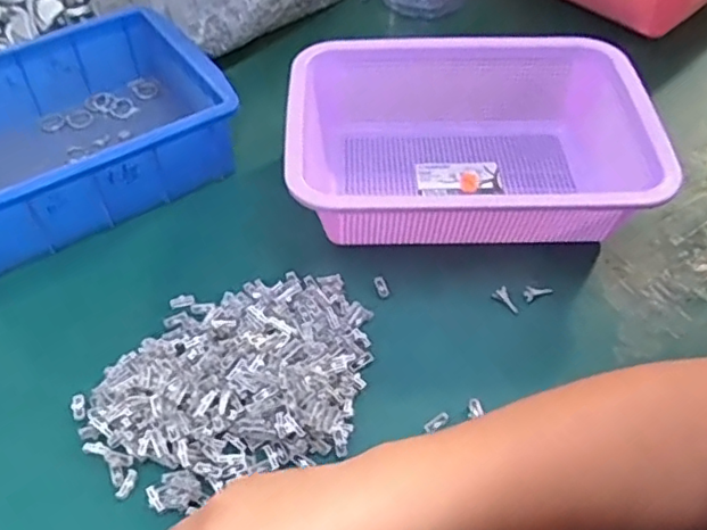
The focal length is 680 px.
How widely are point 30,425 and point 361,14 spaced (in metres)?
0.524

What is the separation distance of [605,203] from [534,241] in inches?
2.42

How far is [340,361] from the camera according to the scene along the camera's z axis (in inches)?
17.09

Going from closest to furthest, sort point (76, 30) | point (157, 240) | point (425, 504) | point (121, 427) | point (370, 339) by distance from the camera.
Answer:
1. point (425, 504)
2. point (121, 427)
3. point (370, 339)
4. point (157, 240)
5. point (76, 30)

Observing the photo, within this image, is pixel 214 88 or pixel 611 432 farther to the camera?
pixel 214 88

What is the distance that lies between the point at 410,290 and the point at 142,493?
218 mm

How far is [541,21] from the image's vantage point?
72.8 cm

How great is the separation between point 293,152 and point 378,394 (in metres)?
0.174

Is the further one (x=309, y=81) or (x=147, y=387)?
(x=309, y=81)

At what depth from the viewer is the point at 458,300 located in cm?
47.9

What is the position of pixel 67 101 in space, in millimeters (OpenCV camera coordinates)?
(-254, -145, 602)

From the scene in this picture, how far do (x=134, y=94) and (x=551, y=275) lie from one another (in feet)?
1.306

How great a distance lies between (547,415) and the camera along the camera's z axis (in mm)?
312

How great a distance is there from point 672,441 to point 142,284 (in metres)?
0.353

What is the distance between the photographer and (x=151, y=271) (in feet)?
1.622

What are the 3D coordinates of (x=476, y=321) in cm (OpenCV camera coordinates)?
(8.5, 3.9, 47.0)

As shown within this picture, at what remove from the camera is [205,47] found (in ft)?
2.045

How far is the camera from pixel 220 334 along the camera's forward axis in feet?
1.412

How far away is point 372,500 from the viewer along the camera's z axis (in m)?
0.292

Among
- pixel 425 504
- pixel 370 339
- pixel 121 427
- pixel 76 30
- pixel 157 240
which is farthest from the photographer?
pixel 76 30

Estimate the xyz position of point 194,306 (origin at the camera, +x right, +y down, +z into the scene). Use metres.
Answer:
(-0.111, 0.029, 0.472)

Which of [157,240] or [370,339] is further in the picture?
[157,240]

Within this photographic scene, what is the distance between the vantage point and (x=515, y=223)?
47.8cm
